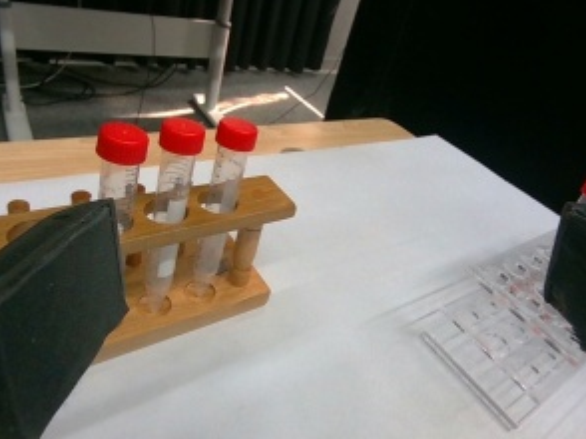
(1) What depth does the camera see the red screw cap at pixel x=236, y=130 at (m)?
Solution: Its depth is about 0.215m.
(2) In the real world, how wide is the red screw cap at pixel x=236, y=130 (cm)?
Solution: 2.0cm or so.
